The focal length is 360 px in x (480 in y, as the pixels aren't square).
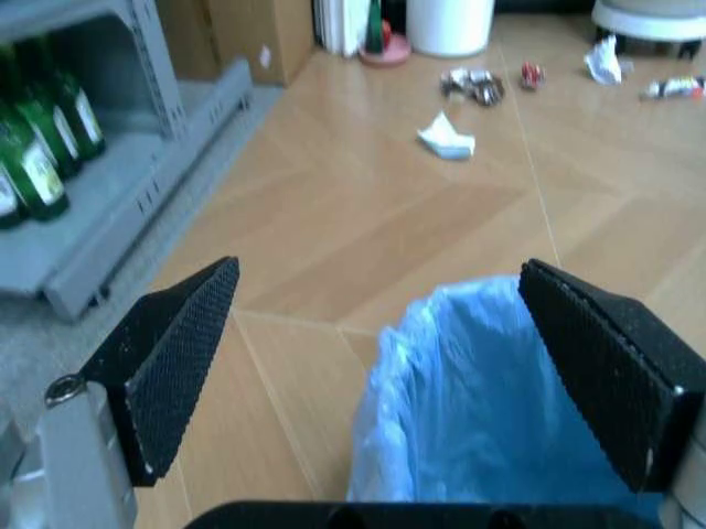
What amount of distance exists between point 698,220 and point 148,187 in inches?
45.60

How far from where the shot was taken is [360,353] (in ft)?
1.893

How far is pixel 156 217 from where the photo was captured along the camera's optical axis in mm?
833

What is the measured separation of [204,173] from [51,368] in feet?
1.636

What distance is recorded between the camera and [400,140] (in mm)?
1006

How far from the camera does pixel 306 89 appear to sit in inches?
50.21

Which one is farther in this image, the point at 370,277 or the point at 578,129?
the point at 578,129

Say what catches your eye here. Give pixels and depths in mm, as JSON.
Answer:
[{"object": "bin", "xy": [498, 407], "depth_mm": 366}]

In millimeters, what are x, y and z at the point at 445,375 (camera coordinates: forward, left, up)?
(333, -89, -76)

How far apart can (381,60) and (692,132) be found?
37.57 inches

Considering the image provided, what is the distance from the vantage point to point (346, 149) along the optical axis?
39.08 inches

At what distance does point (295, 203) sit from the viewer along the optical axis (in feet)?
2.772

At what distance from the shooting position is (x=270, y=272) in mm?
703

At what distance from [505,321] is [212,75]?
1.325 m

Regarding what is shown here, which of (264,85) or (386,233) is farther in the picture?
(264,85)

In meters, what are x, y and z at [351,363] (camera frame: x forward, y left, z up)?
(0.566, -0.002, -0.114)

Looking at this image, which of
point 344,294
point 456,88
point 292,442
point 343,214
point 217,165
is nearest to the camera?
point 292,442

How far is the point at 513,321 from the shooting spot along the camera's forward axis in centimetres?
30.8
